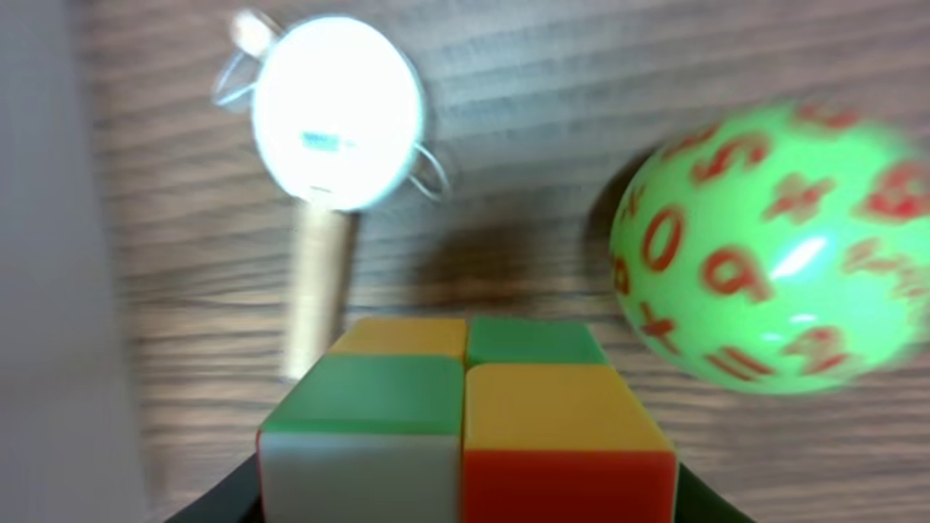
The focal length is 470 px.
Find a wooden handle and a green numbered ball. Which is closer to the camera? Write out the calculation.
Wooden handle: at (324, 227), depth ≈ 13.2 cm
Green numbered ball: at (770, 234), depth ≈ 8.4 cm
Depths: 8.4 < 13.2
Answer: green numbered ball
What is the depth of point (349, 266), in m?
0.149
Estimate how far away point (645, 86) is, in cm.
13.6
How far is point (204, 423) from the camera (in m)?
0.160
